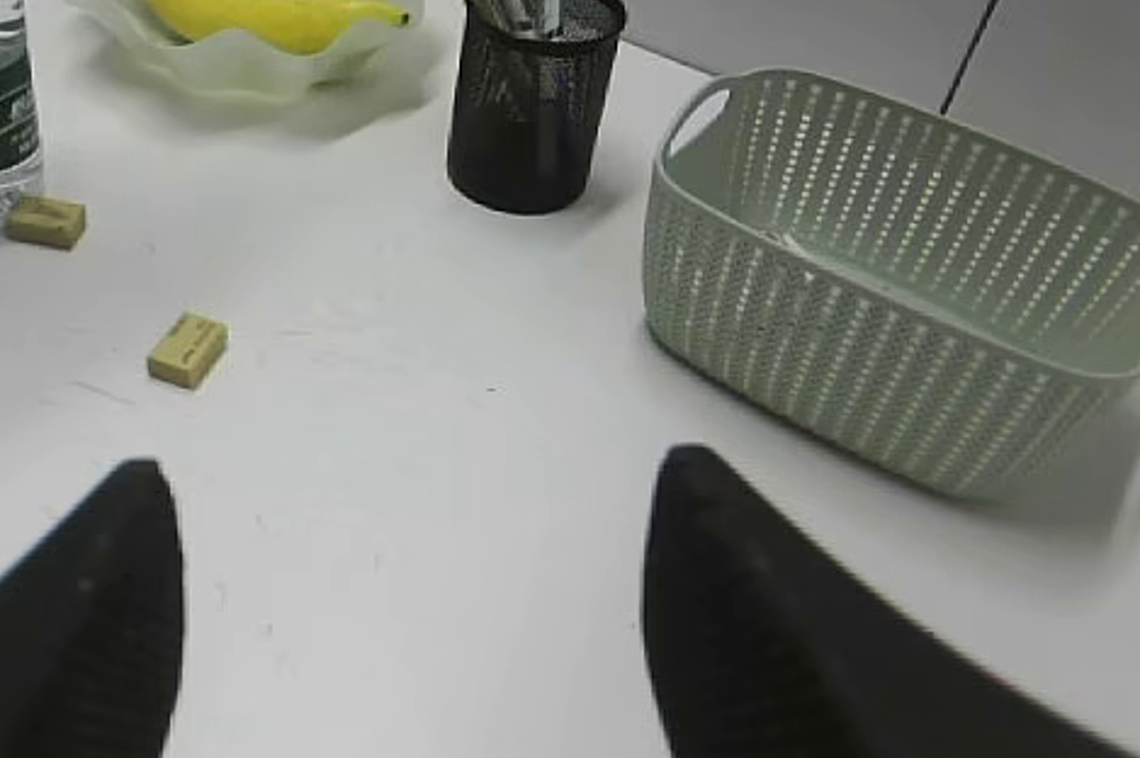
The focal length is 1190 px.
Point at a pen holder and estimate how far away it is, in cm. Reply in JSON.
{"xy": [528, 91], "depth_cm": 58.1}
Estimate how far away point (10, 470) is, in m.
0.457
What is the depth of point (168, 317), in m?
0.531
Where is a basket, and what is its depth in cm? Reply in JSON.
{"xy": [958, 346], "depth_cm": 44.0}
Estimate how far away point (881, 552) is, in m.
0.468
